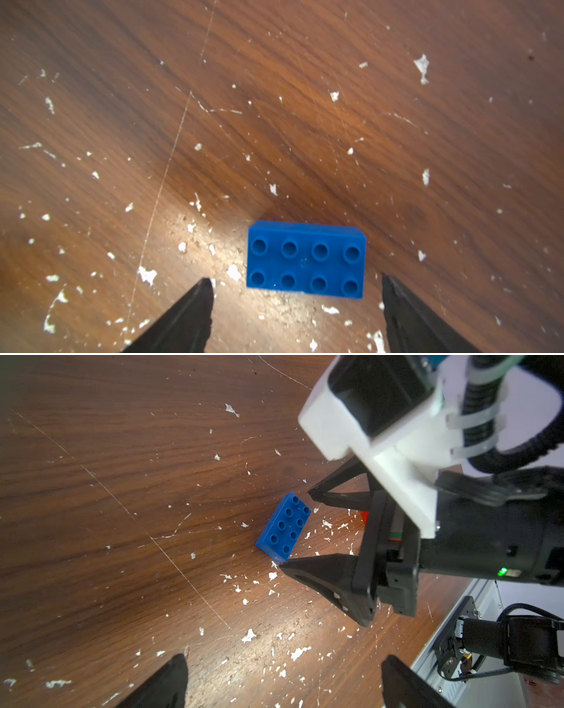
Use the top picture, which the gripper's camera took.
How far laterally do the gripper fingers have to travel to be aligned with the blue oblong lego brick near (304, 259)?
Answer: right: 0.6cm
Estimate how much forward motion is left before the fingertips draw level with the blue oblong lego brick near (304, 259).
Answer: 1.2cm
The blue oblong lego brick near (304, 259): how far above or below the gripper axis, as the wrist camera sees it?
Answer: up: 0.7cm
